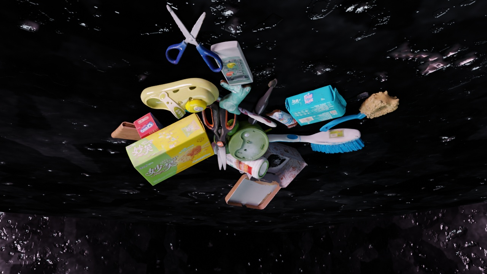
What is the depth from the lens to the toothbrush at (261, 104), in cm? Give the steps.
Opposite edges: (276, 78), (251, 124)
True span parallel to the image plane ~ 12.8 cm
Span in pixels = sqrt((276 - 251)**2 + (124 - 78)**2) = 52 px
Focal length ~ 350 px
Depth = focal length * true span / span in pixels = 350 * 12.8 / 52 = 86.2 cm
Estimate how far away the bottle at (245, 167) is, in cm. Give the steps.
Opposite edges: (213, 151), (268, 167)
True span parallel to the image plane ~ 17.6 cm
Span in pixels = sqrt((268 - 213)**2 + (167 - 151)**2) = 57 px
Depth = focal length * true span / span in pixels = 350 * 17.6 / 57 = 108.1 cm
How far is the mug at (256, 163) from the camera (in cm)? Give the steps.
Opposite edges: (242, 170), (269, 166)
True span parallel to the image plane ~ 9.7 cm
Span in pixels = sqrt((269 - 242)**2 + (170 - 166)**2) = 27 px
Depth = focal length * true span / span in pixels = 350 * 9.7 / 27 = 125.7 cm
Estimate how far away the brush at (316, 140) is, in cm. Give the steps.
Opposite edges: (269, 141), (360, 135)
True span parallel to the image plane ~ 28.6 cm
Span in pixels = sqrt((360 - 269)**2 + (141 - 135)**2) = 91 px
Depth = focal length * true span / span in pixels = 350 * 28.6 / 91 = 110.0 cm
